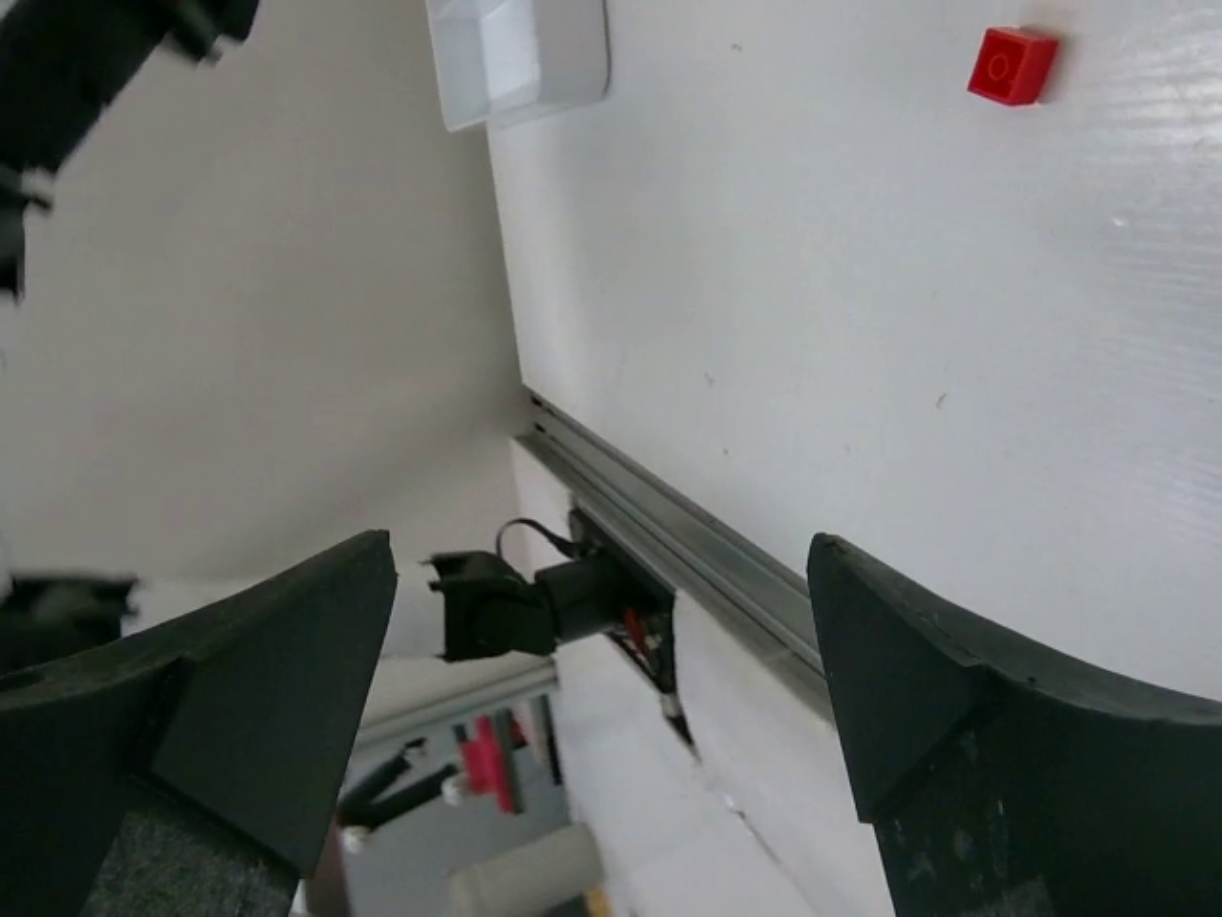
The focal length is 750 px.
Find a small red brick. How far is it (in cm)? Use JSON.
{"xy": [1012, 63], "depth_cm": 19.5}
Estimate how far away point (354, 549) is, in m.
0.129
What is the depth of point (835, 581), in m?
0.129
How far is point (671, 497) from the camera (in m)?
0.500
